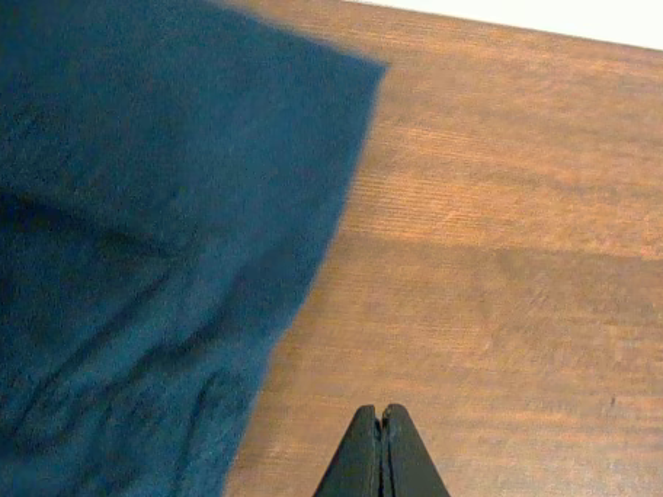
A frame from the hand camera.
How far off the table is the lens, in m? about 0.220 metres
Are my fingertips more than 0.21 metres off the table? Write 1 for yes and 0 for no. 0
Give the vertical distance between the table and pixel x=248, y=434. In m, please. about 0.000 metres
